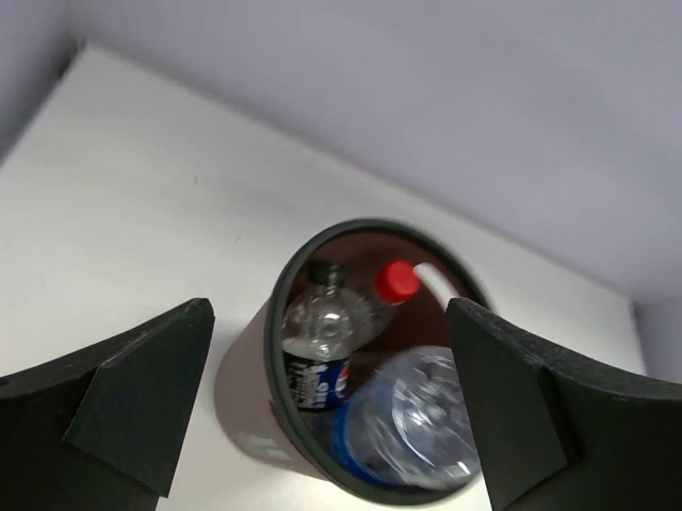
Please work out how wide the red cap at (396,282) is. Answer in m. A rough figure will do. Roughly 0.03 metres.
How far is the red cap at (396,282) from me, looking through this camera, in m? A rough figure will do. Depth: 0.32 metres.
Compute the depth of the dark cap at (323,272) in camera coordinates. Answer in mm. 320 millimetres from the camera.
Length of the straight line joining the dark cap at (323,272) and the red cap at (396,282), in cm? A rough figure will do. About 6 centimetres.
